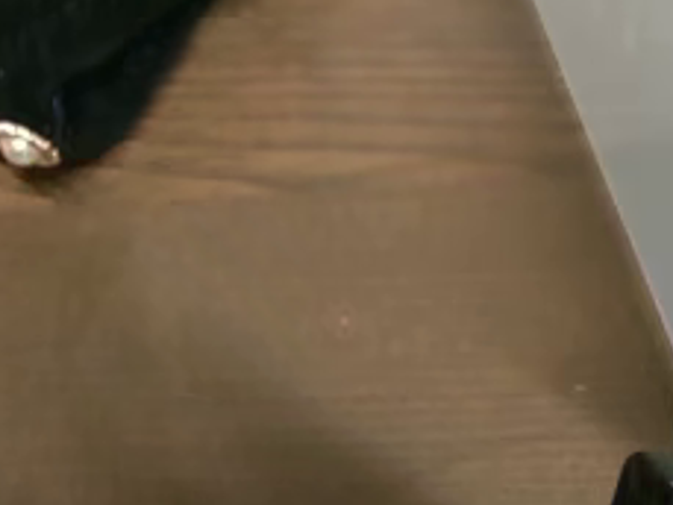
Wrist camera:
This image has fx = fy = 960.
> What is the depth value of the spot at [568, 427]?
27.3 cm
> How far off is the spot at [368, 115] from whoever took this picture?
35.3 cm
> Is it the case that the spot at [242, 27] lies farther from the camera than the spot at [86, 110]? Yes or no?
yes
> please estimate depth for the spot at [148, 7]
32.0 cm
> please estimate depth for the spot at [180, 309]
28.8 cm
